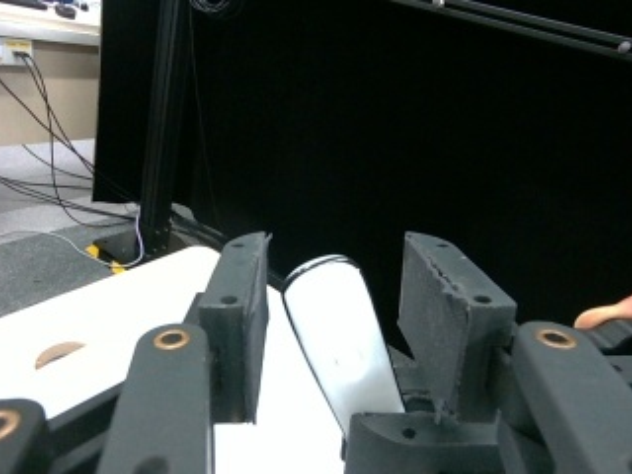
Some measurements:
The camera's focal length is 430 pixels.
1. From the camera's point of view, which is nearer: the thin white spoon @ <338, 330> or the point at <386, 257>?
thin white spoon @ <338, 330>
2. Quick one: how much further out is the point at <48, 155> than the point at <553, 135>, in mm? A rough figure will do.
1118
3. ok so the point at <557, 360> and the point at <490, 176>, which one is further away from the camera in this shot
point at <490, 176>
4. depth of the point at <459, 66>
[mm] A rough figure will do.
986
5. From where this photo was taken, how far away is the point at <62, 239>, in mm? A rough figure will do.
1573
